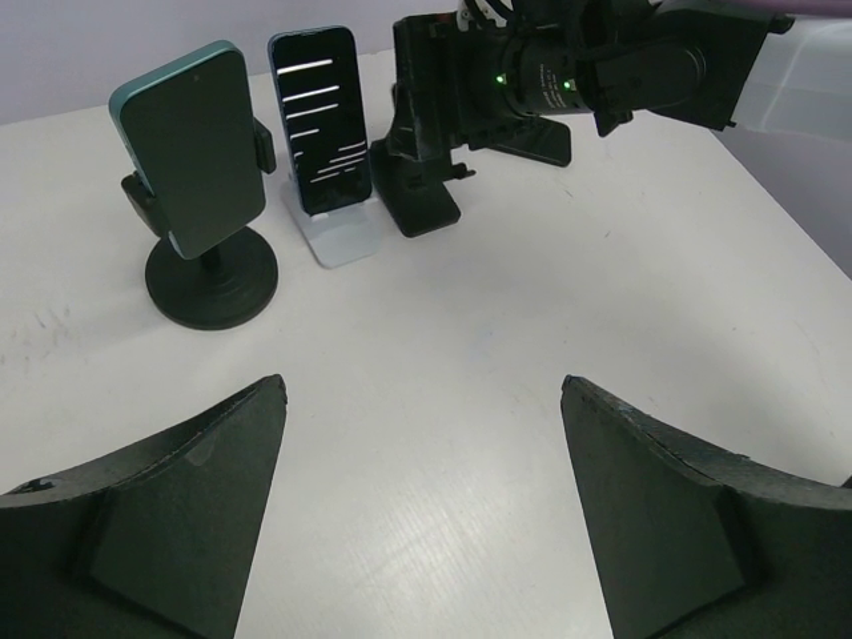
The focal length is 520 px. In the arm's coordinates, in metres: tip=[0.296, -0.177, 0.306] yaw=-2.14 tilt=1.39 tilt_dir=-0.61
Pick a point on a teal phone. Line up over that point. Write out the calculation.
Teal phone: at (184, 116)
Going straight down, the gripper lands at: (345, 529)
Offset right in the picture ≈ -0.111 m
Offset up in the picture ≈ 0.163 m
Picture right, in the arm's axes = (cos(yaw), sin(yaw)) = (cos(-2.14), sin(-2.14)) = (-0.539, -0.842)
Picture up, in the arm's axes = (-sin(yaw), cos(yaw)) = (0.842, -0.539)
Move = offset right × picture right + offset up × picture up = -0.111 × (-0.539, -0.842) + 0.163 × (0.842, -0.539) = (0.197, 0.006) m
Target = tip + move = (0.296, -0.177) + (0.197, 0.006) = (0.493, -0.171) m
Length of the move = √(0.197² + 0.006²) = 0.197 m
Lined up already (within 0.02 m)? 0.197 ≥ 0.02, so no
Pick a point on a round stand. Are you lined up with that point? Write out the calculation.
Round stand: at (214, 292)
Going straight down, the gripper lands at: (345, 529)
Offset right in the picture ≈ -0.129 m
Offset up in the picture ≈ 0.187 m
Picture right, in the arm's axes = (cos(yaw), sin(yaw)) = (cos(-2.14), sin(-2.14)) = (-0.539, -0.842)
Picture up, in the arm's axes = (-sin(yaw), cos(yaw)) = (0.842, -0.539)
Move = offset right × picture right + offset up × picture up = -0.129 × (-0.539, -0.842) + 0.187 × (0.842, -0.539) = (0.227, 0.008) m
Target = tip + move = (0.296, -0.177) + (0.227, 0.008) = (0.523, -0.169) m
Length of the move = √(0.227² + 0.008²) = 0.227 m
Lined up (within 0.02 m)? 0.227 ≥ 0.02, so no
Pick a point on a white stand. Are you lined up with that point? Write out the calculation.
White stand: at (341, 236)
Going straight down, the gripper lands at: (345, 529)
Offset right in the picture ≈ -0.026 m
Offset up in the picture ≈ 0.271 m
Picture right, in the arm's axes = (cos(yaw), sin(yaw)) = (cos(-2.14), sin(-2.14)) = (-0.539, -0.842)
Picture up, in the arm's axes = (-sin(yaw), cos(yaw)) = (0.842, -0.539)
Move = offset right × picture right + offset up × picture up = -0.026 × (-0.539, -0.842) + 0.271 × (0.842, -0.539) = (0.242, -0.124) m
Target = tip + move = (0.296, -0.177) + (0.242, -0.124) = (0.538, -0.301) m
Length of the move = √(0.242² + (-0.124)²) = 0.272 m
Lined up (within 0.02 m)? 0.272 ≥ 0.02, so no
